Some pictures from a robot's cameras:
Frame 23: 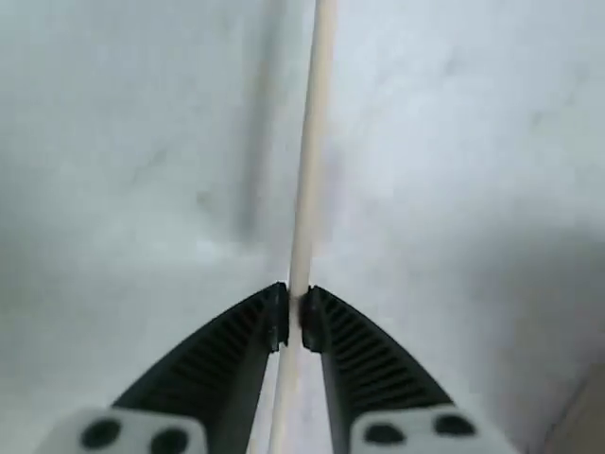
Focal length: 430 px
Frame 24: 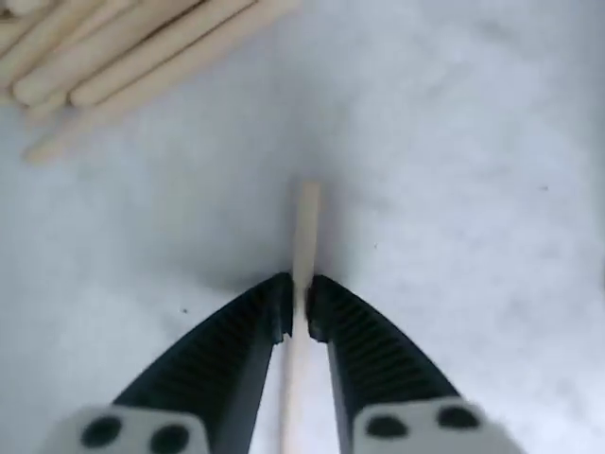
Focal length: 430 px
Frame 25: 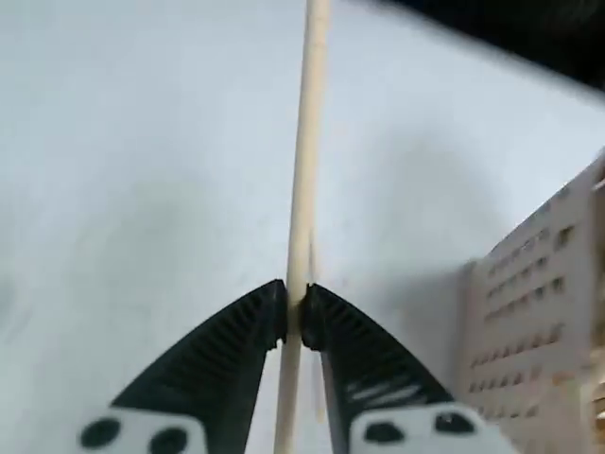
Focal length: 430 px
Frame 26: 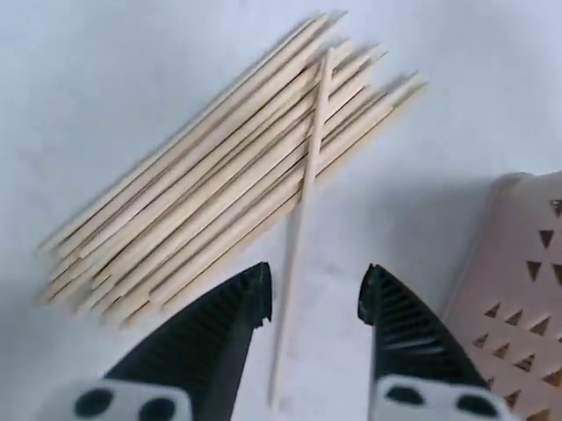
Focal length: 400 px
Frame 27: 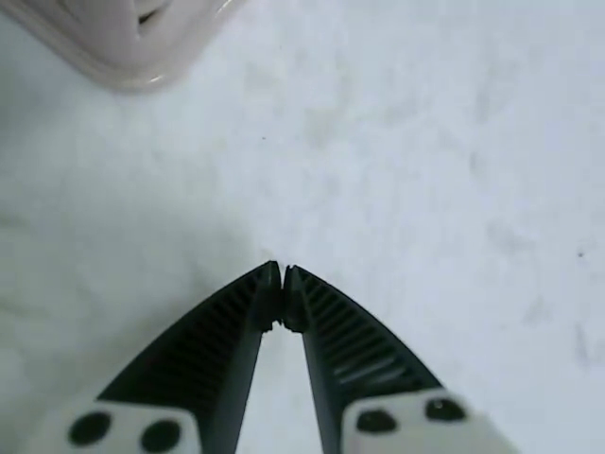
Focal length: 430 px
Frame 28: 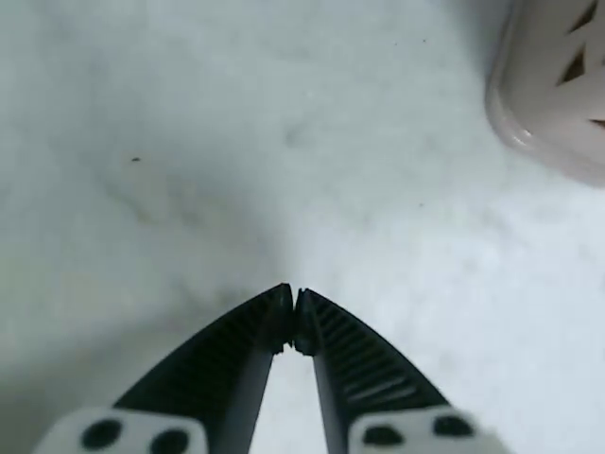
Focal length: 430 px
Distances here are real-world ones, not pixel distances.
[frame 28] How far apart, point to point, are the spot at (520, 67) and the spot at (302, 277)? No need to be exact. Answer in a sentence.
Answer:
The straight-line distance between the spot at (520, 67) and the spot at (302, 277) is 120mm.
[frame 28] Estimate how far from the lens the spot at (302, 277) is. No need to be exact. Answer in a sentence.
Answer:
The estimated depth of the spot at (302, 277) from the camera is 168mm.
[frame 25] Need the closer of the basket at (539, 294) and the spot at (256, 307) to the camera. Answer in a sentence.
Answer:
Comparing the basket at (539, 294) with the spot at (256, 307), the nearer to the camera is the spot at (256, 307).
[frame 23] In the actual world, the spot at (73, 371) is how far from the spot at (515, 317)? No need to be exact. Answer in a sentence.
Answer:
The distance of the spot at (73, 371) from the spot at (515, 317) is about 167mm.
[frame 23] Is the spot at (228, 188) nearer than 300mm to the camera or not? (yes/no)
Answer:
yes
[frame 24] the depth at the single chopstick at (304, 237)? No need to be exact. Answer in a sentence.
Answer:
The single chopstick at (304, 237) appears at a camera distance of 139mm.
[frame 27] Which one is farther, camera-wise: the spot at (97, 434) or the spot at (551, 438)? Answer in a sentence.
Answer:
Comparing how far the spot at (97, 434) and the spot at (551, 438) are from the camera, the farther is the spot at (551, 438).
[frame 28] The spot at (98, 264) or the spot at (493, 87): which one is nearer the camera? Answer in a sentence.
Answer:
In the comparison between the spot at (98, 264) and the spot at (493, 87), the closer to the camera is the spot at (98, 264).
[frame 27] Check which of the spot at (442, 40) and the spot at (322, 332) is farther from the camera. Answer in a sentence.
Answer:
Of the spot at (442, 40) and the spot at (322, 332), the more remote from the camera is the spot at (442, 40).
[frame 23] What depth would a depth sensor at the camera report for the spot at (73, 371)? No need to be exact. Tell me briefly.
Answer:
The camera is separated from the spot at (73, 371) by 164mm.
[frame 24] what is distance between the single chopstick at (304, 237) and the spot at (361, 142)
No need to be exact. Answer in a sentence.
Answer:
Between the single chopstick at (304, 237) and the spot at (361, 142), the distance is 35mm.
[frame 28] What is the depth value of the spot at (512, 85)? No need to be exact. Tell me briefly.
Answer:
The spot at (512, 85) sits 175mm from the camera.
